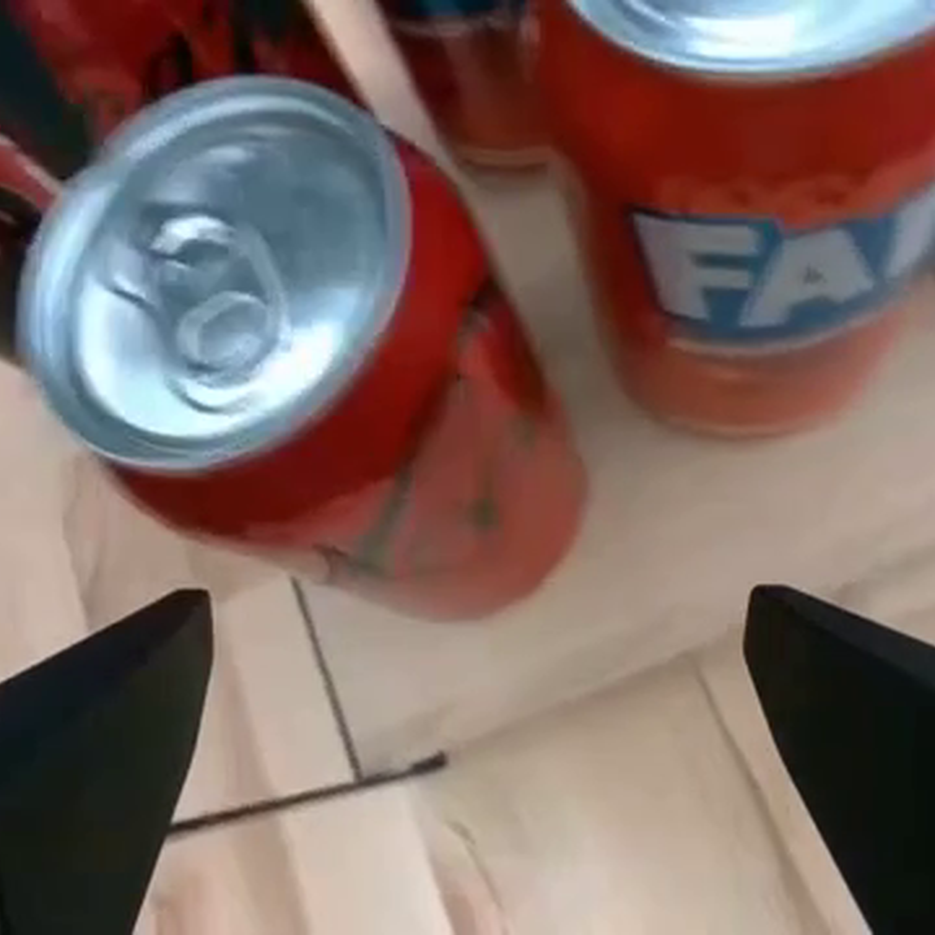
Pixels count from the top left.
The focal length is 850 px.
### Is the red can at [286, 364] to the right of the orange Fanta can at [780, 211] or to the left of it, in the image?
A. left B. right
A

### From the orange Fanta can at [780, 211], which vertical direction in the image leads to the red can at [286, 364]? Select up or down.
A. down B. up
A

